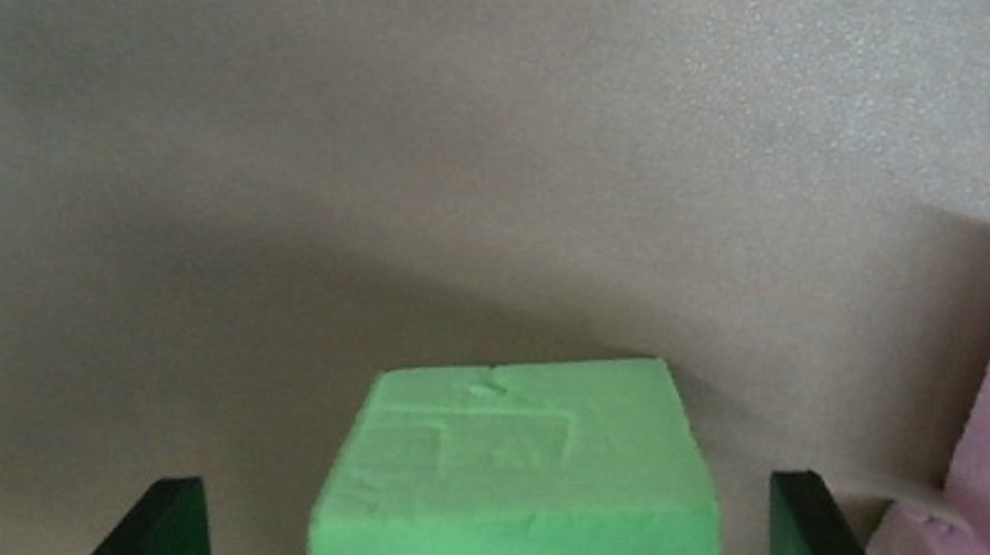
(1) Where does the green block at column 512, row 551 sit laterally compared with the fingertips?
Solution: Right: 0.005 meters.
